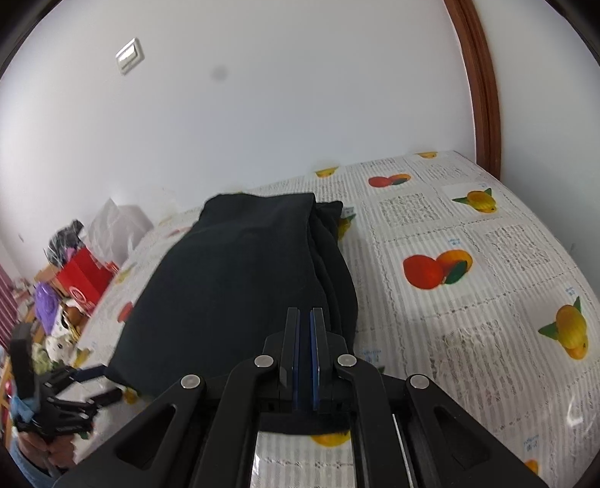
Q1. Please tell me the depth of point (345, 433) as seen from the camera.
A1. 5 inches

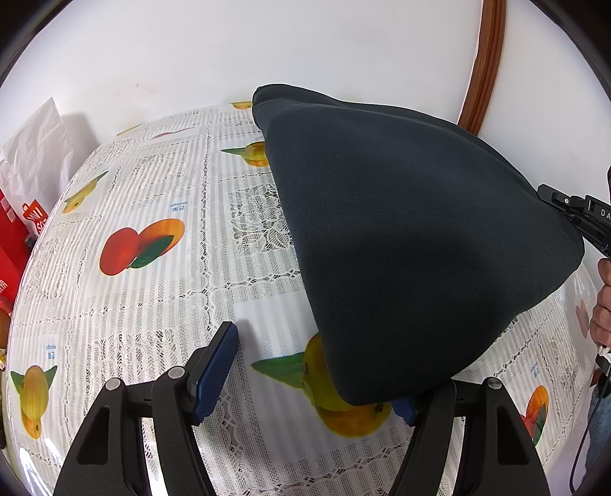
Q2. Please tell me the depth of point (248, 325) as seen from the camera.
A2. 5 inches

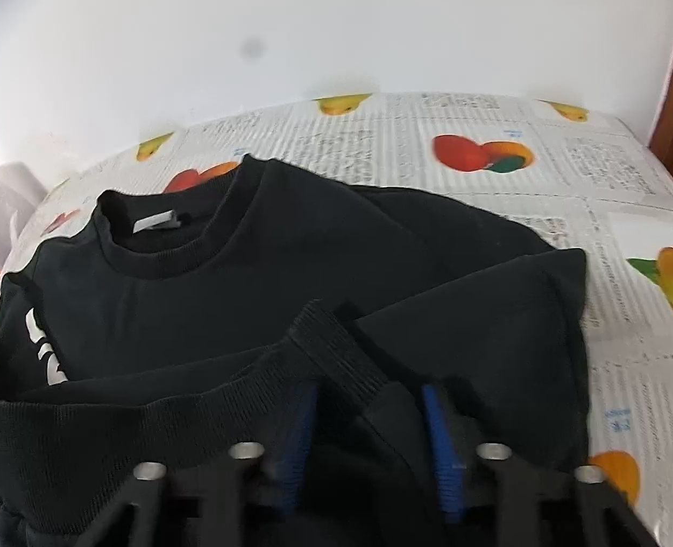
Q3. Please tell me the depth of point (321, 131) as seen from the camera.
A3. 11 inches

